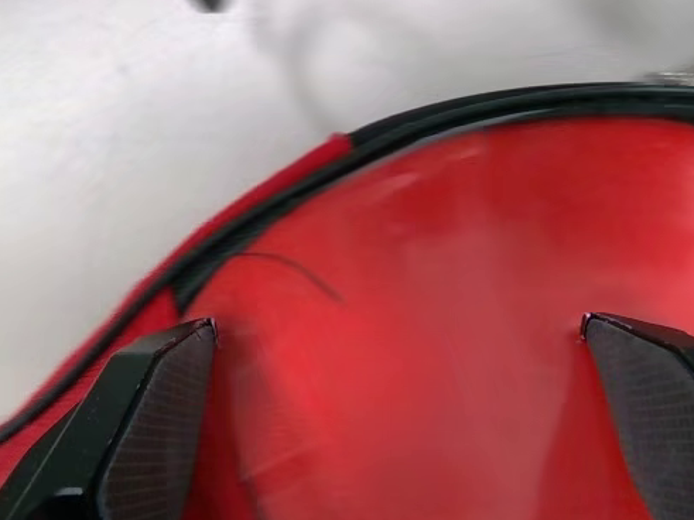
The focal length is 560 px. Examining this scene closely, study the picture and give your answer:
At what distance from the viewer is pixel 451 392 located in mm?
95

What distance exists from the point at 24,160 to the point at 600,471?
0.466 feet

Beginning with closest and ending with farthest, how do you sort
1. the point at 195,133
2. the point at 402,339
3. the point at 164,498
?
1. the point at 164,498
2. the point at 402,339
3. the point at 195,133

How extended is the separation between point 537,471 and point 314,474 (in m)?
0.037

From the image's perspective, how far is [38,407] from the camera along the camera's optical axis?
0.320 ft

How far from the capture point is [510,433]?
93 mm

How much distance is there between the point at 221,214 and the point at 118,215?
3.3 cm

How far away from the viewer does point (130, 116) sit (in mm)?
141

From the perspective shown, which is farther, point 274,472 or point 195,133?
point 195,133

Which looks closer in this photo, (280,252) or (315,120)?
(280,252)

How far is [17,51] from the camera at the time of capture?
5.98 inches

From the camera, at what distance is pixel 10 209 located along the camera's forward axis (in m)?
0.129

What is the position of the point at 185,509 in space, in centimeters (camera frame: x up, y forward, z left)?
(-3.9, 8.4, 2.5)

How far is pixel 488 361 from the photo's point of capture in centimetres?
9.8

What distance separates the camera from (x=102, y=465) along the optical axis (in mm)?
59

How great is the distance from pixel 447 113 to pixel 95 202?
0.082m

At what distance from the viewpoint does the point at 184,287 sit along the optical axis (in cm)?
10.6

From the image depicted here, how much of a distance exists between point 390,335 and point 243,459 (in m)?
0.033

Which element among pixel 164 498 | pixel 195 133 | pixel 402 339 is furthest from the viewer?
pixel 195 133

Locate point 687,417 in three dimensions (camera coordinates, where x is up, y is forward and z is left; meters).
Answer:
(-0.021, 0.072, -0.045)

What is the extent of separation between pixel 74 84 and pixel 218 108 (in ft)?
0.131

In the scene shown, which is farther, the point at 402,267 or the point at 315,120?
the point at 315,120

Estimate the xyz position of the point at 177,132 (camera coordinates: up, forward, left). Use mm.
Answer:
(32, 139, 42)
